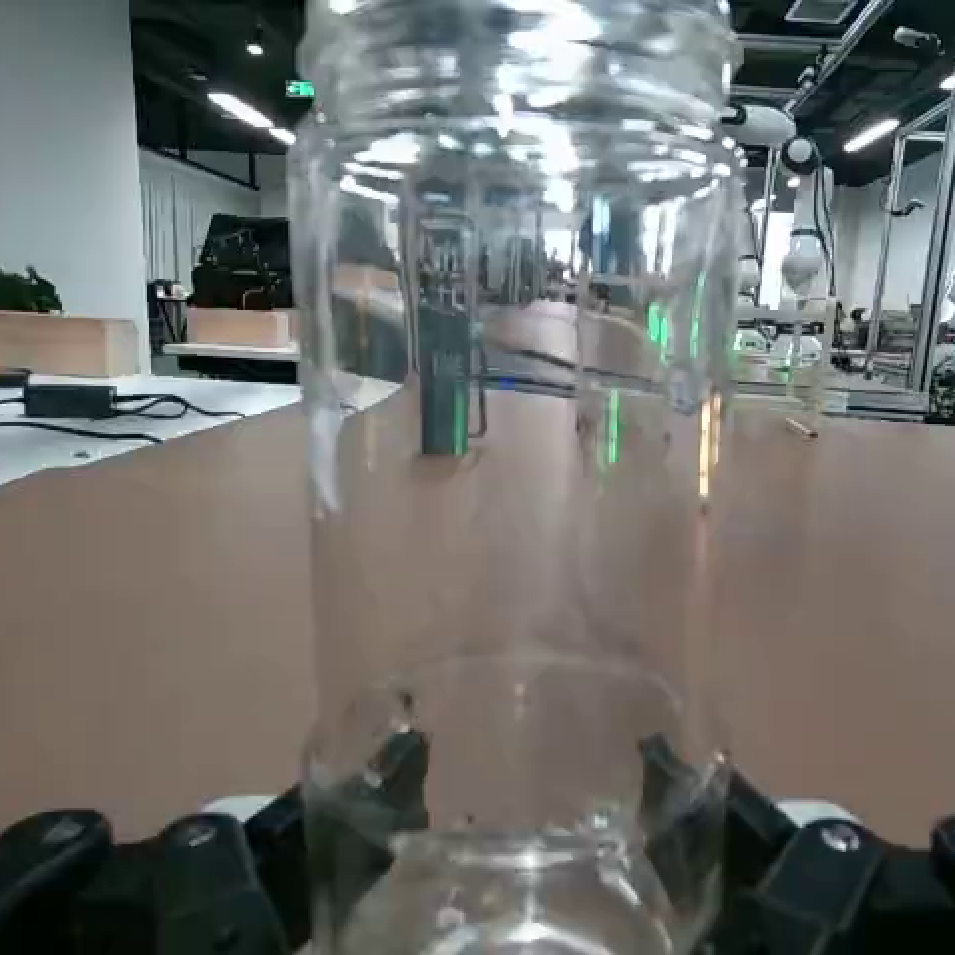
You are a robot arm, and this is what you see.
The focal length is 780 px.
In the end effector frame, what up/down move lines me up with the bottle located at (520,180)? Up by 9 cm
